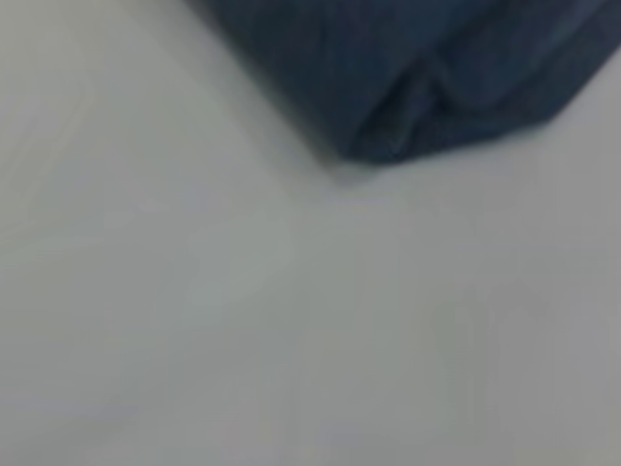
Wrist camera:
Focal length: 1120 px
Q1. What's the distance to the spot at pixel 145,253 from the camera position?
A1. 52.4 cm

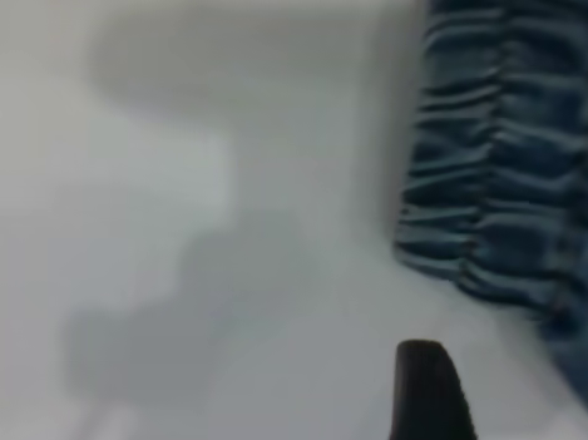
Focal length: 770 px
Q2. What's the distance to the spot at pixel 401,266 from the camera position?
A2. 20.7 cm

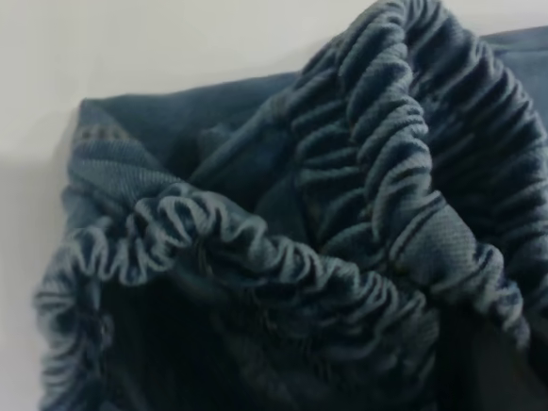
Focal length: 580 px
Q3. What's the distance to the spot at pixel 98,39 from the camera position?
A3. 25.1 cm

